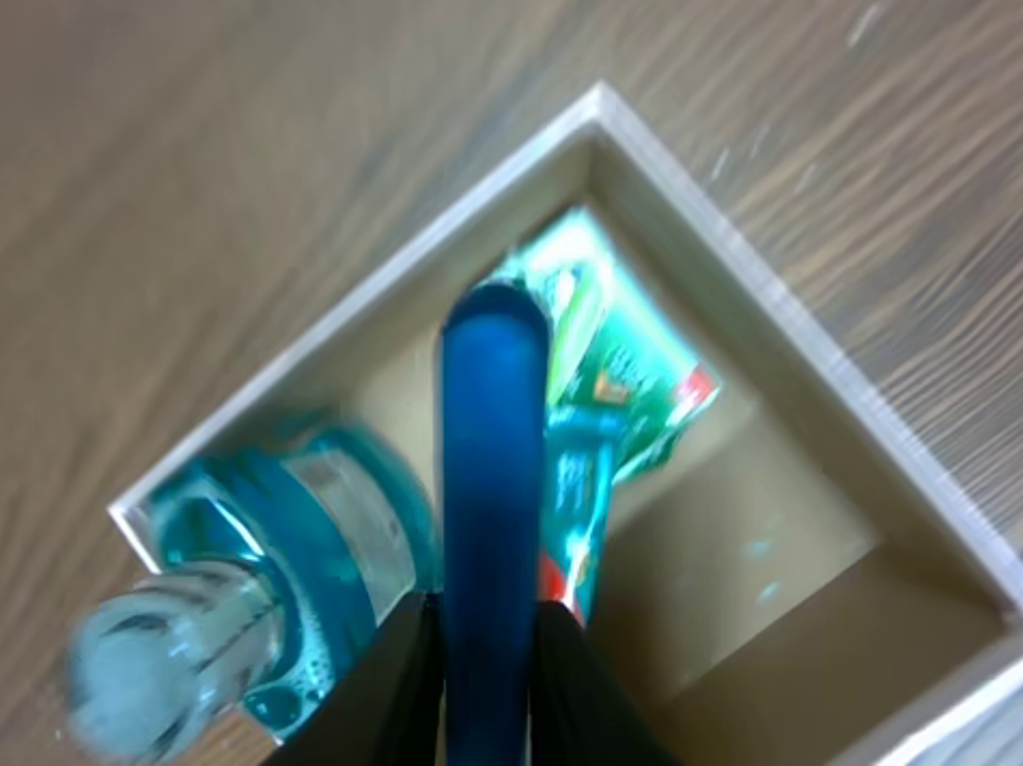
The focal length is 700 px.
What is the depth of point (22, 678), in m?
0.33
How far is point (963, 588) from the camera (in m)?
0.20
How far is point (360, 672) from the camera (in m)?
0.07
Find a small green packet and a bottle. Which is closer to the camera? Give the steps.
Small green packet: at (623, 364), depth ~ 25.8 cm
Bottle: at (293, 530), depth ~ 17.7 cm
Compare the depths: 17.7 < 25.8
Answer: bottle
